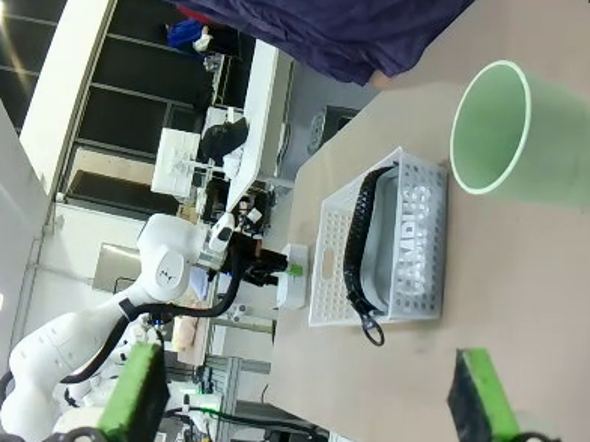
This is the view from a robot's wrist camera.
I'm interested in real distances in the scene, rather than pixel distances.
- Could you work out the distance between the spot at <533, 188> and the spot at <307, 0>? Roughly is fine. Reply in plain English.
- The actual distance between the spot at <533, 188> and the spot at <307, 0> is close to 58 cm.
- distance the spot at <41, 292> and the spot at <577, 283>
Roughly is fine. Reply in plain English.
- The vector from the spot at <41, 292> to the spot at <577, 283> has a length of 612 cm.
- Compute the depth of the spot at <41, 292> in camera coordinates. Roughly is fine. Reply in plain English.
- The estimated depth of the spot at <41, 292> from the camera is 568 cm.
